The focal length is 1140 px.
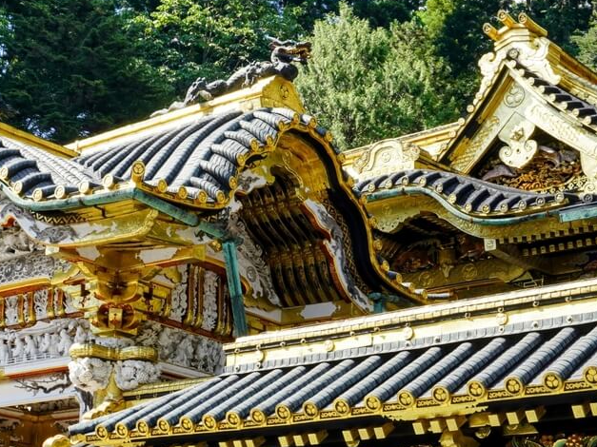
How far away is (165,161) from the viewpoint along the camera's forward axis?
1092 cm

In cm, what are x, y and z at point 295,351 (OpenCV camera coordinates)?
(-2, 107, 958)

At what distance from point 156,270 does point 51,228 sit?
1.10 meters

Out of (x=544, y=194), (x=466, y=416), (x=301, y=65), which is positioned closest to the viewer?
(x=466, y=416)

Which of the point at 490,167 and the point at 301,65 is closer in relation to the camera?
the point at 490,167

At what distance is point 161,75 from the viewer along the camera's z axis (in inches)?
1595

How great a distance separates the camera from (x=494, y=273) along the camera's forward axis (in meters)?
15.4

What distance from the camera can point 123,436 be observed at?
8.64m

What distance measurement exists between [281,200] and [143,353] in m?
2.31

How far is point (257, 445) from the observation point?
842 centimetres

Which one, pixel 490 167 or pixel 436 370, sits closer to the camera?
pixel 436 370

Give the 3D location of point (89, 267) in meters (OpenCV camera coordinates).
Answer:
(-1.94, 0.41, 10.51)

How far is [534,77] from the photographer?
52.4ft

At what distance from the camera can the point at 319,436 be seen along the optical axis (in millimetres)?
8080

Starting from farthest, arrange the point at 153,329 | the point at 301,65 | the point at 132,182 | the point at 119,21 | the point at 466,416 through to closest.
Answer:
the point at 119,21 > the point at 301,65 > the point at 153,329 > the point at 132,182 > the point at 466,416

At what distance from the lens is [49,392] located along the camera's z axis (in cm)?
1137

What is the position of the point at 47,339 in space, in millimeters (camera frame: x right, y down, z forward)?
(-2521, 1160, 11357)

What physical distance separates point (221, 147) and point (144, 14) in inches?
1400

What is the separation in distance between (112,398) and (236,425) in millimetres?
2717

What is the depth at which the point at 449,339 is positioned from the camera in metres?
8.72

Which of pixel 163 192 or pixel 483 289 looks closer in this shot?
pixel 163 192

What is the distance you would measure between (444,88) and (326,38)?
21.7 ft

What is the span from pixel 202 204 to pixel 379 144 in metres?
6.71
